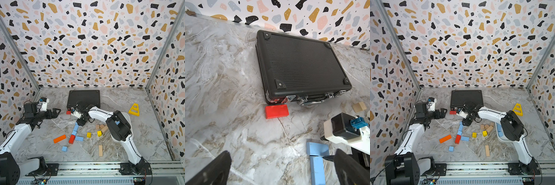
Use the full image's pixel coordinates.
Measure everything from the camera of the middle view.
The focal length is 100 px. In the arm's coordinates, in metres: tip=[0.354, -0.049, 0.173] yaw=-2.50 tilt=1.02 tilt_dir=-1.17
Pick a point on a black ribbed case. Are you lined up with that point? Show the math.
Black ribbed case: pixel (301, 64)
Spot straight below the gripper: (256, 157)
Offset right in the picture ≈ 0.095 m
Offset up in the picture ≈ 0.224 m
Picture right, in the arm's axes = (cos(yaw), sin(yaw)) = (cos(-2.50), sin(-2.50)) = (-0.801, -0.598)
Picture up, in the arm's axes = (-sin(yaw), cos(yaw)) = (0.598, -0.801)
Move = offset right · picture right + offset up · picture up = 0.095 · (-0.801, -0.598) + 0.224 · (0.598, -0.801) = (0.058, -0.236) m
Target = tip + move = (0.354, -0.049) + (0.058, -0.236) = (0.412, -0.285) m
Distance to move = √(0.058² + (-0.236)²) = 0.243 m
Lined up (within 0.02 m)? 0.243 ≥ 0.02, so no
